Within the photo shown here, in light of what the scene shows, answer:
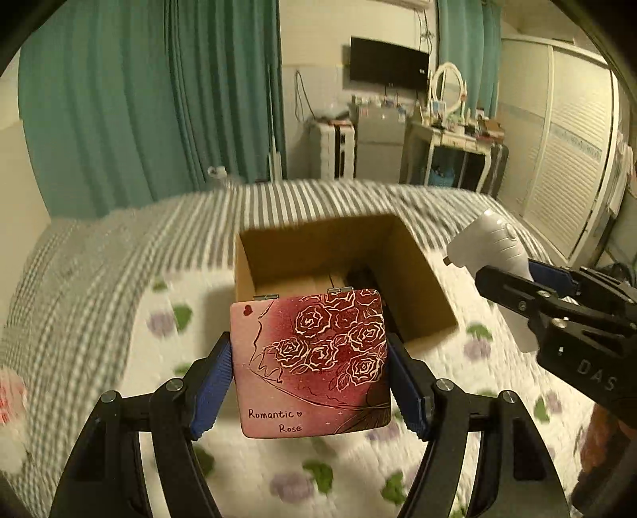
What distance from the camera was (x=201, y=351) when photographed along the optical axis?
0.283 metres

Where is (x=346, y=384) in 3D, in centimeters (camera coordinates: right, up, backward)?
(1.6, -4.8, -9.7)

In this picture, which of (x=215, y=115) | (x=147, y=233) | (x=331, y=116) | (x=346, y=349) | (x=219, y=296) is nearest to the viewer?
(x=346, y=349)

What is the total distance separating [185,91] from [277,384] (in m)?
2.359

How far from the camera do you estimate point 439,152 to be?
1909 millimetres

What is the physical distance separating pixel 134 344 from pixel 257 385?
28.2cm

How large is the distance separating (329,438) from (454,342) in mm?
219

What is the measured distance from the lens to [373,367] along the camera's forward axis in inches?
3.88

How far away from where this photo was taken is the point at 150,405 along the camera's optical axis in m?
0.061

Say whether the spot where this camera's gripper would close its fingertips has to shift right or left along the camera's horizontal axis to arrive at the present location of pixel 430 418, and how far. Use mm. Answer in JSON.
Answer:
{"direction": "right", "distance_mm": 40}

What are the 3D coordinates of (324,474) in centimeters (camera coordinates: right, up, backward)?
(1.6, -21.7, -19.8)

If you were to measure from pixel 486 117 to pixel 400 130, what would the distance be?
1.174 metres

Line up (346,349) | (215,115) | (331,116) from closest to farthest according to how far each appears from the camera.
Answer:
(346,349), (331,116), (215,115)

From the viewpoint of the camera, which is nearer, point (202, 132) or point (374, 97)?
point (374, 97)

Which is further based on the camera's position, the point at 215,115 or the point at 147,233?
the point at 215,115

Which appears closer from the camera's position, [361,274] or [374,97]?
[361,274]

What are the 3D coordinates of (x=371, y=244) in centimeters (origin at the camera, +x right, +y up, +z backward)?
(9.3, 4.2, -35.7)

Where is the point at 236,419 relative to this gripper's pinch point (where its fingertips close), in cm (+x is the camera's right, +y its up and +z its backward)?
(-8.2, -13.1, -10.3)

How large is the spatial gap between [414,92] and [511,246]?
2.389 metres

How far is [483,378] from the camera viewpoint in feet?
0.828

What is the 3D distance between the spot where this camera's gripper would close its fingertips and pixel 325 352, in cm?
3.0

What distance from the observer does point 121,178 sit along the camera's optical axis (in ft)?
3.195

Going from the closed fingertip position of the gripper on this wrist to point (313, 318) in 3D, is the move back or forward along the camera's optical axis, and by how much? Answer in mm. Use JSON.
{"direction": "back", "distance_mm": 25}

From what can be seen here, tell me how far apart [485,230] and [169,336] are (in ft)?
1.179

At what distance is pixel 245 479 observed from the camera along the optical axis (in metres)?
0.183

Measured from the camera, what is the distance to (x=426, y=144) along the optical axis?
5.625ft

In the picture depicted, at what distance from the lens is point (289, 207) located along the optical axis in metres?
0.484
